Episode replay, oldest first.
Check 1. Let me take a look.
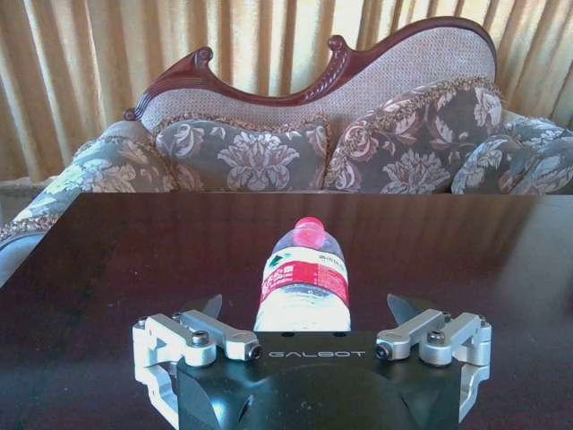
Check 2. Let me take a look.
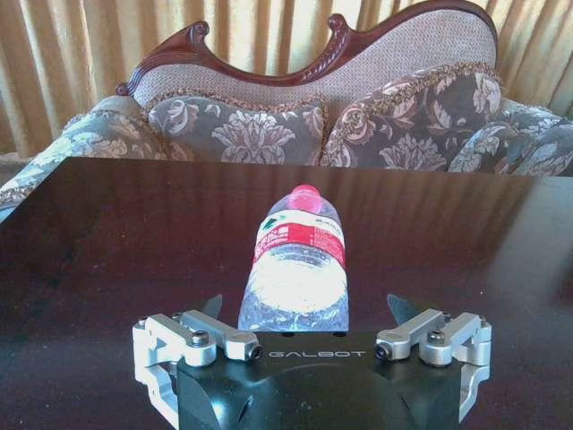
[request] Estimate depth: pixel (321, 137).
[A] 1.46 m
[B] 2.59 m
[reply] [A]
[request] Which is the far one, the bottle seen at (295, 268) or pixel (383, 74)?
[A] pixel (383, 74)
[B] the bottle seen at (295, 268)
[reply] [A]
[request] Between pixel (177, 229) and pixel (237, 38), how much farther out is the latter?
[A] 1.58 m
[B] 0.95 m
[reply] [A]
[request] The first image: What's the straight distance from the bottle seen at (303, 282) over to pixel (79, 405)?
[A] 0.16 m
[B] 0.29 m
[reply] [A]
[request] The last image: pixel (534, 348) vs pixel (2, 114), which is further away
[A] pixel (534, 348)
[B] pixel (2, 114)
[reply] [B]
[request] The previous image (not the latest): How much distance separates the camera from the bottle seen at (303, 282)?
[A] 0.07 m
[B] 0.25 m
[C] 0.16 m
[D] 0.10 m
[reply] [B]
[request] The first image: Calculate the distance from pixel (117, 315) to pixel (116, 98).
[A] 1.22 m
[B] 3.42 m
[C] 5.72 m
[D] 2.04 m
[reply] [D]
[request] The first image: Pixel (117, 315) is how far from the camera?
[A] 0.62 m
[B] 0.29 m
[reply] [B]
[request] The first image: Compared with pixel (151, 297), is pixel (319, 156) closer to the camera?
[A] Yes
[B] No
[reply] [B]
